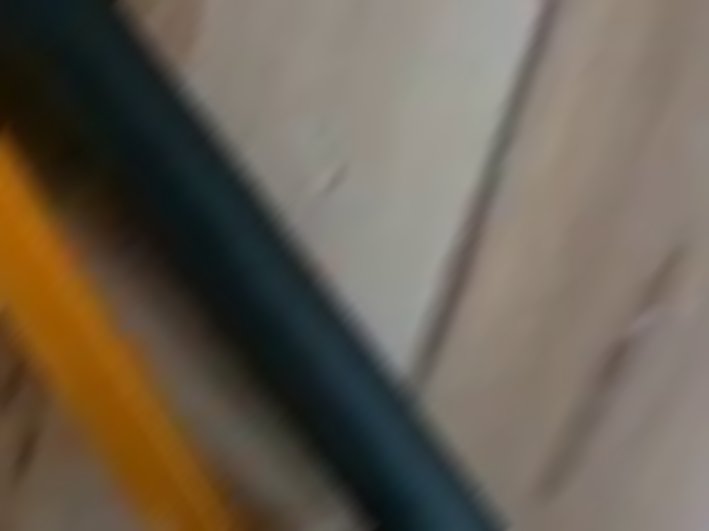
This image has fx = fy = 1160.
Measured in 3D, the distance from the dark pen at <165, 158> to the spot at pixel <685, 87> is 47 millimetres.
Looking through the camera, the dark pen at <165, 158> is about 94 millimetres away.
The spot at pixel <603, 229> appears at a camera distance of 113 millimetres.
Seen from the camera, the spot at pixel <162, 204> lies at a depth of 95 millimetres.
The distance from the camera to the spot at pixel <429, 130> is 106 millimetres.
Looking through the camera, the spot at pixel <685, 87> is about 112 millimetres away.
